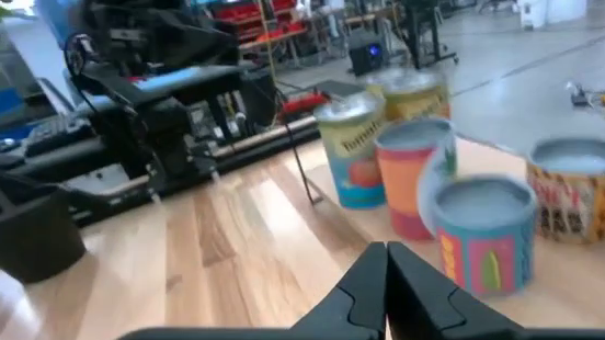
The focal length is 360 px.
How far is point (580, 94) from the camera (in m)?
2.93
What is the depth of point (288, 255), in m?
0.40
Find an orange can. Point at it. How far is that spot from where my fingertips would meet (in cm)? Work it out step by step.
Where the fingertips would meet: at (387, 259), depth ≈ 10.9 cm
Orange can: at (400, 160), depth ≈ 26.5 cm
Ahead = object depth - fingertip depth = 26.5 - 10.9 = 15.6 cm
Right of the fingertips ≈ 2.5 cm
Down from the fingertips ≈ -4.7 cm
Total distance = √(ahead² + right² + down²) = √(15.6² + 2.5² + (-4.7)²) = 16.5 cm
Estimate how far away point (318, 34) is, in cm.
440.0
